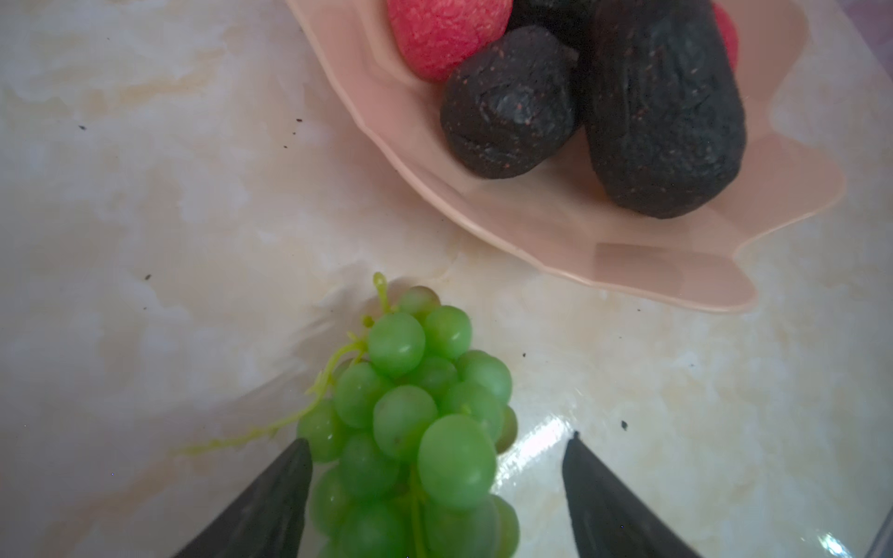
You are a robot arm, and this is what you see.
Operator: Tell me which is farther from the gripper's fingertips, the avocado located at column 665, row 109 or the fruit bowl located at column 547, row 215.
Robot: The avocado
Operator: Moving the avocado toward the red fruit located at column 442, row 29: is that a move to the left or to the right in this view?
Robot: Left
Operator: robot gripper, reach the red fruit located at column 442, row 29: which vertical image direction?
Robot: Up
